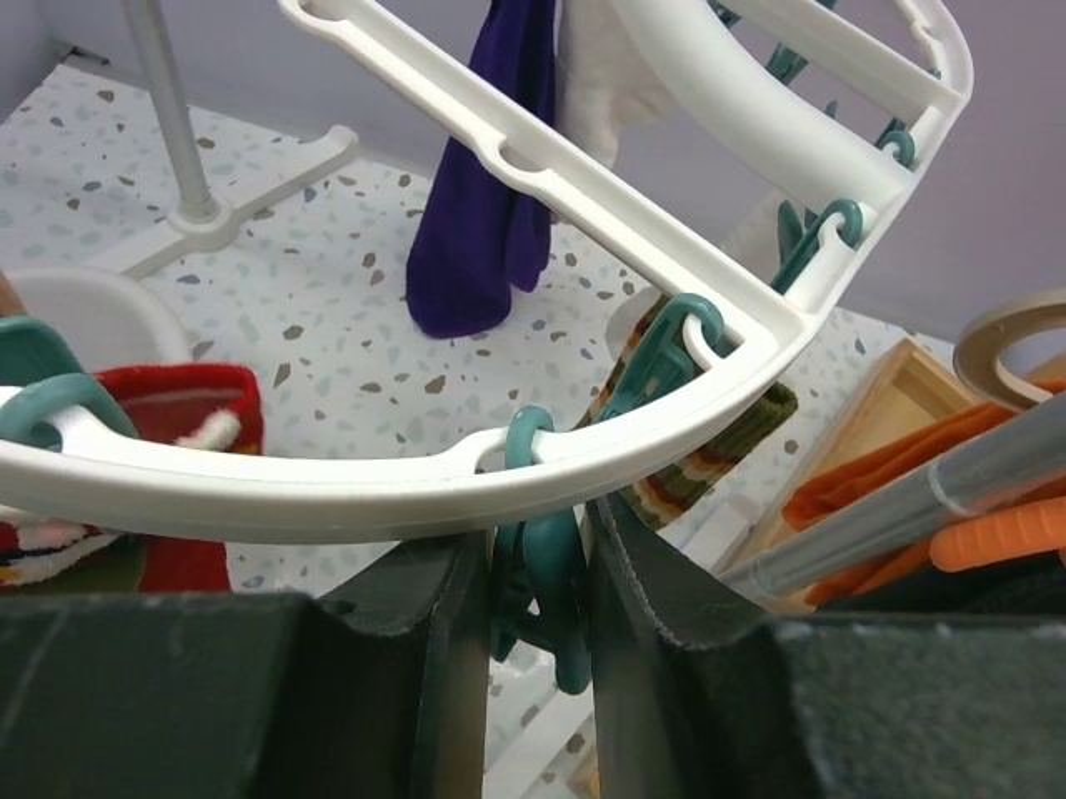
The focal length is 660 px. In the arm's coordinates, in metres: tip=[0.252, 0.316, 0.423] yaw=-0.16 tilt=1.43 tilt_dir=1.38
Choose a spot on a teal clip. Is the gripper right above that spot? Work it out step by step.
Teal clip: at (538, 553)
Spot straight below the gripper: (440, 713)
Gap right in the picture ≈ -0.006 m (as if seen from straight overhead; perspective puts the point's pixel right of the landing spot)
Gap up in the picture ≈ -0.026 m (as if seen from straight overhead; perspective puts the point's pixel above the landing spot)
Picture right, in the arm's axes = (cos(yaw), sin(yaw)) = (cos(-0.16), sin(-0.16)) = (0.987, -0.159)
Picture up, in the arm's axes = (-sin(yaw), cos(yaw)) = (0.159, 0.987)
Move = gap right * picture right + gap up * picture up = -0.006 * (0.987, -0.159) + (-0.026) * (0.159, 0.987) = (-0.010, -0.025) m
New position = tip + move = (0.252, 0.316) + (-0.010, -0.025) = (0.242, 0.291) m
Distance to move = sqrt((-0.010)^2 + (-0.025)^2) = 0.027 m
Lined up (within 0.02 m)? 0.027 >= 0.02, so no
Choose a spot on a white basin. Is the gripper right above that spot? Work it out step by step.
White basin: at (112, 323)
Spot straight below the gripper: (440, 713)
Gap right in the picture ≈ -0.250 m
Gap up in the picture ≈ 0.220 m
Picture right, in the arm's axes = (cos(yaw), sin(yaw)) = (cos(-0.16), sin(-0.16)) = (0.987, -0.159)
Picture up, in the arm's axes = (-sin(yaw), cos(yaw)) = (0.159, 0.987)
Move = gap right * picture right + gap up * picture up = -0.250 * (0.987, -0.159) + 0.220 * (0.159, 0.987) = (-0.212, 0.257) m
New position = tip + move = (0.252, 0.316) + (-0.212, 0.257) = (0.040, 0.573) m
Distance to move = sqrt((-0.212)^2 + 0.257^2) = 0.333 m
Lined up (within 0.02 m)? 0.333 >= 0.02, so no
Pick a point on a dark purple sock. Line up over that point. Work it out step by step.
Dark purple sock: at (483, 240)
Spot straight below the gripper: (440, 713)
Gap right in the picture ≈ -0.001 m
Gap up in the picture ≈ 0.341 m
Picture right, in the arm's axes = (cos(yaw), sin(yaw)) = (cos(-0.16), sin(-0.16)) = (0.987, -0.159)
Picture up, in the arm's axes = (-sin(yaw), cos(yaw)) = (0.159, 0.987)
Move = gap right * picture right + gap up * picture up = -0.001 * (0.987, -0.159) + 0.341 * (0.159, 0.987) = (0.053, 0.337) m
New position = tip + move = (0.252, 0.316) + (0.053, 0.337) = (0.305, 0.653) m
Distance to move = sqrt(0.053^2 + 0.337^2) = 0.341 m
Lined up already (within 0.02 m)? 0.341 >= 0.02, so no
